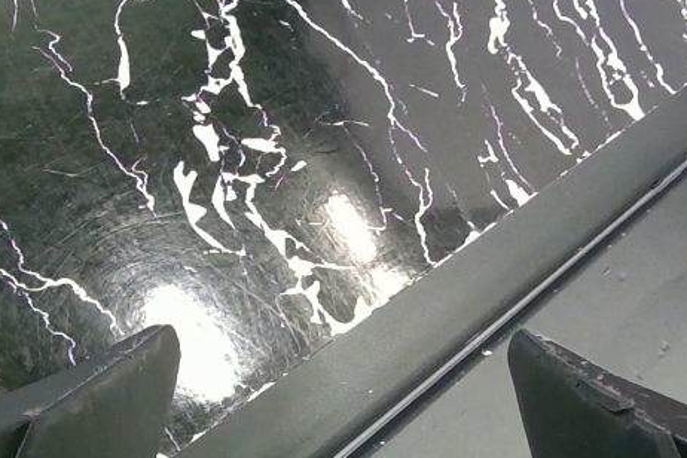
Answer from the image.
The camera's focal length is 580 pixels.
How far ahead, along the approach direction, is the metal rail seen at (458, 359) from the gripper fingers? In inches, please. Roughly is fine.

Approximately 2 inches.

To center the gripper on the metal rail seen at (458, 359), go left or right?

Right, as far as I can tell.

